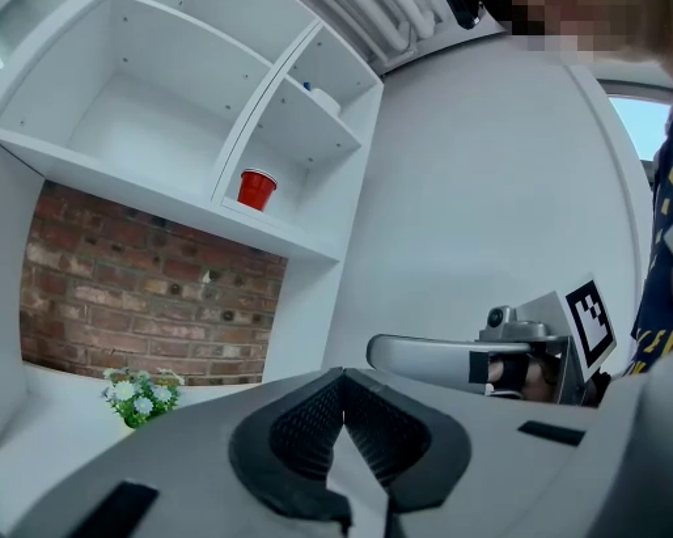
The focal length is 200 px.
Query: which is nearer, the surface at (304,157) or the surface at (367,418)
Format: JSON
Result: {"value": "surface at (367,418)"}
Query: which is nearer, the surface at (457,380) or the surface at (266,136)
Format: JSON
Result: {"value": "surface at (457,380)"}
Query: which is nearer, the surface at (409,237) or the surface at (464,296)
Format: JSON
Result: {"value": "surface at (464,296)"}
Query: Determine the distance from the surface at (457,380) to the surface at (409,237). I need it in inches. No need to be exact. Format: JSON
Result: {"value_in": 28}
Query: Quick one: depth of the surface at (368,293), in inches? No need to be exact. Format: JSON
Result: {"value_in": 31}
